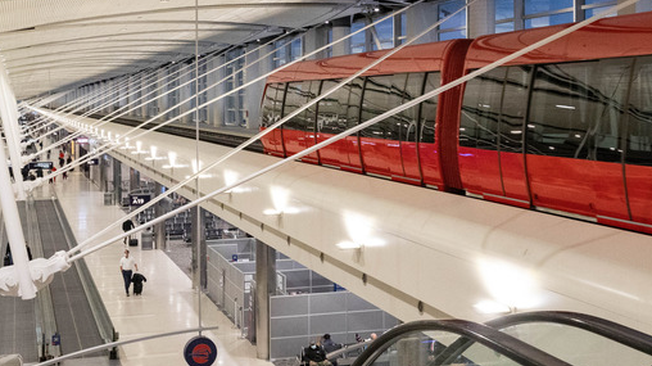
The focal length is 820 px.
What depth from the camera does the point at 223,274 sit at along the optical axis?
1007 inches

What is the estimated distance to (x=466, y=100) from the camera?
38.4 feet

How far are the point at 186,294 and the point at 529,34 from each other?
19.9m

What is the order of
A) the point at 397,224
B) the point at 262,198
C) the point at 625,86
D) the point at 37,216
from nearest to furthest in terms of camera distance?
the point at 625,86 < the point at 397,224 < the point at 262,198 < the point at 37,216

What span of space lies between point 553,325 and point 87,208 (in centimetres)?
4740

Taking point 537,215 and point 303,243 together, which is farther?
point 303,243

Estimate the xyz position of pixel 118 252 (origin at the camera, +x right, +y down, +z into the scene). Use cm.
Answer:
(-914, 305, 3684)

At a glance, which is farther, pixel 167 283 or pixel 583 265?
pixel 167 283

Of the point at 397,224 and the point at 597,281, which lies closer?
the point at 597,281

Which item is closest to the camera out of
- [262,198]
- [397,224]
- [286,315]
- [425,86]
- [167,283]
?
[397,224]

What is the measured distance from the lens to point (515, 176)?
10456 mm

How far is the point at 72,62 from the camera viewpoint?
4846 cm

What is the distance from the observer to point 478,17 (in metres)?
20.2

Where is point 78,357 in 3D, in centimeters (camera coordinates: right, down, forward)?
(-620, 438, 2113)

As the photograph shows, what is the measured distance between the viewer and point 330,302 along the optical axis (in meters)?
20.7

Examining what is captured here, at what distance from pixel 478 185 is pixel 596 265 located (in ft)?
15.0

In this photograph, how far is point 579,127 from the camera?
903cm

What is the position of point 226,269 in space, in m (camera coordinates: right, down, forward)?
(-3.00, 2.60, 25.13)

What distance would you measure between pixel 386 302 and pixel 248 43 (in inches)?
1261

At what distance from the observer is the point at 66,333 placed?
24.1 metres

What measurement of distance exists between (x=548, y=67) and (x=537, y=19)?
10.3 meters

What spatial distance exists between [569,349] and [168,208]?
40.9 meters

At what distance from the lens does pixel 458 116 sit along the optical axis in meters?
12.0
